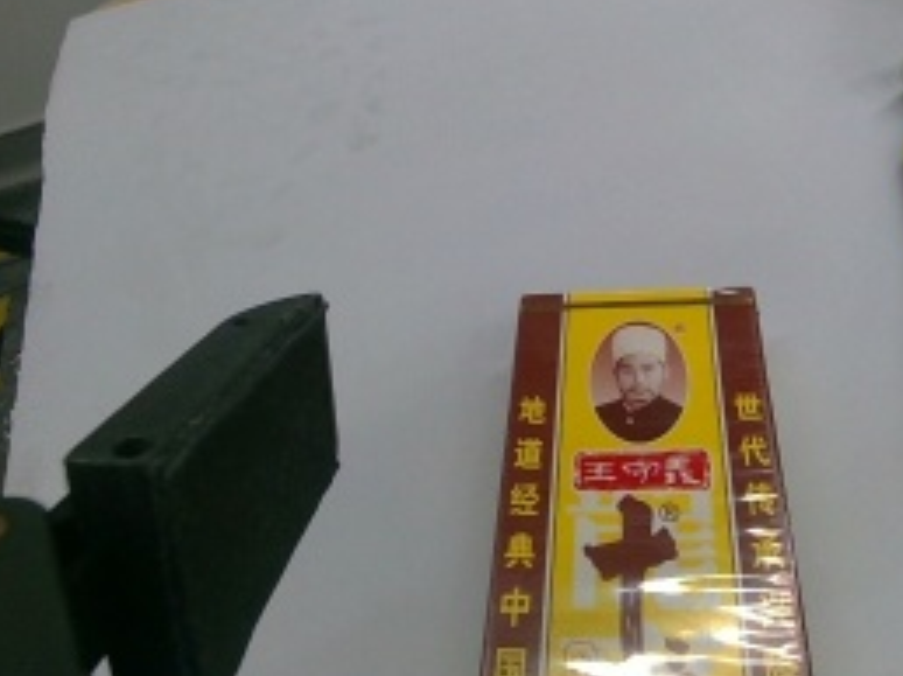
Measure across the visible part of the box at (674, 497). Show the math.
Physical span ≈ 5.7 cm
Opposite edges: (502, 497), (785, 497)
Span in the image = 785 − 502 = 283 px
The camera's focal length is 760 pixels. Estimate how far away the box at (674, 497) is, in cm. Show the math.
Depth = focal length × physical span ÷ span in the image = 760 × 5.7 ÷ 283 = 15.3 cm
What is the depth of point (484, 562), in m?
0.172
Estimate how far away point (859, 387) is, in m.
0.191
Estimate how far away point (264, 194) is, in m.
0.269
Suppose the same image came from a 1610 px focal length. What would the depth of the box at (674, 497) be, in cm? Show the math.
Depth = focal length × physical span ÷ span in the image = 1610 × 5.7 ÷ 283 = 32.4 cm
